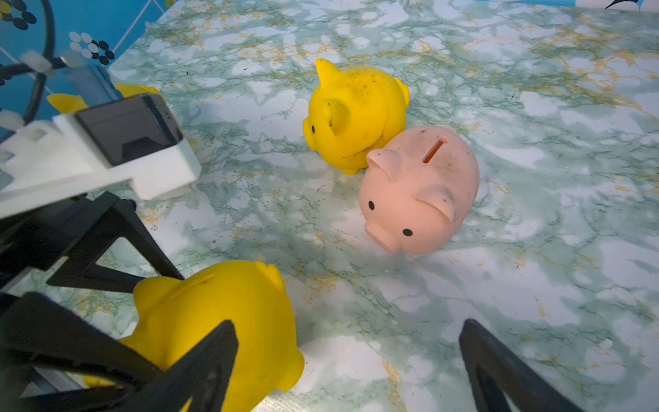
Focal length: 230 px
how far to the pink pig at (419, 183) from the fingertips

Around 11.9 centimetres, I'd say.

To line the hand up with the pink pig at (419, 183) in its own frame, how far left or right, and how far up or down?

Go 5.8 centimetres to the right and 2.0 centimetres up.

